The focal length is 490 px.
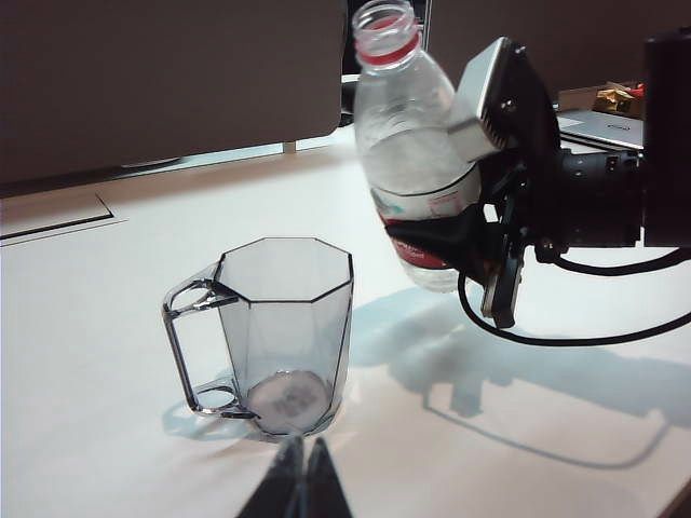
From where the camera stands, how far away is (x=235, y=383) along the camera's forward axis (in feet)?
0.96

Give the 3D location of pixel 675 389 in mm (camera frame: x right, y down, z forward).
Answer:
(229, 92, 351)

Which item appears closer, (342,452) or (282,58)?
(342,452)

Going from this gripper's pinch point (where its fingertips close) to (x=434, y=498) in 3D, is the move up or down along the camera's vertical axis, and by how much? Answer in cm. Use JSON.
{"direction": "down", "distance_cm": 9.2}

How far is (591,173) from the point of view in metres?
0.28

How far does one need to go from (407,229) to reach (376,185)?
3.7 cm

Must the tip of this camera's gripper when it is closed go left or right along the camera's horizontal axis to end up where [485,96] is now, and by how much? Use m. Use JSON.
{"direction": "right", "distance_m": 0.077}

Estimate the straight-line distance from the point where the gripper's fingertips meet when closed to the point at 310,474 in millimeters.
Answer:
201

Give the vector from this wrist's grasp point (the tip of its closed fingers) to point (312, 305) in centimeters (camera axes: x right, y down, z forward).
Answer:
(-1.3, -1.4, 16.0)

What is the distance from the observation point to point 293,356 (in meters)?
0.27

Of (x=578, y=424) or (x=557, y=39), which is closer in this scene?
(x=578, y=424)

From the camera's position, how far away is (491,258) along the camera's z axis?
309 mm

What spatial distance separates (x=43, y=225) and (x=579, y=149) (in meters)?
0.86

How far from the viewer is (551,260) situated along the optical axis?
0.31 meters

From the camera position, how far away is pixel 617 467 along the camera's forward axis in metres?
0.29

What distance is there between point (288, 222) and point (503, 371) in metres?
0.32

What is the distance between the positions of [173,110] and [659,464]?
682 mm

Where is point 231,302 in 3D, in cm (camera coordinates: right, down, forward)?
(-6.4, 2.2, 25.4)

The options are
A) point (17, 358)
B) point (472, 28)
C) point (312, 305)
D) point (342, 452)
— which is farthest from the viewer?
point (472, 28)

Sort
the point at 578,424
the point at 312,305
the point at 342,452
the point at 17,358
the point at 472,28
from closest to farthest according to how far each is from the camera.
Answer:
the point at 312,305 < the point at 342,452 < the point at 578,424 < the point at 17,358 < the point at 472,28

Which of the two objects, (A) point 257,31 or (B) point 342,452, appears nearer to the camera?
(B) point 342,452

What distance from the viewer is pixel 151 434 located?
30.3 cm

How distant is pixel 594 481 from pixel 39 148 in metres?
0.69

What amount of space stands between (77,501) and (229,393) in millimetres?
97

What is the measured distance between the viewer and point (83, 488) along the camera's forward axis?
0.881 feet

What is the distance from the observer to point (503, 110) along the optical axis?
0.26 metres

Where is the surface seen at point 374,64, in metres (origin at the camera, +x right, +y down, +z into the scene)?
(0.011, -0.106, 0.265)
